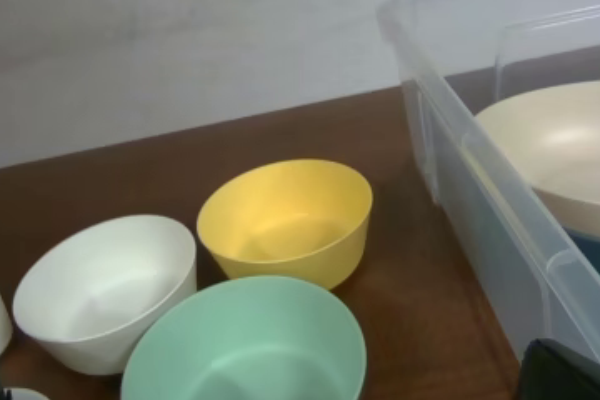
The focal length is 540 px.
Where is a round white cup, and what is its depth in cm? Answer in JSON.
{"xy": [110, 279], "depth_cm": 39.3}
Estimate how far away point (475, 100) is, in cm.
44.7
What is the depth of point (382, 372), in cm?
29.4
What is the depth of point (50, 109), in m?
0.630
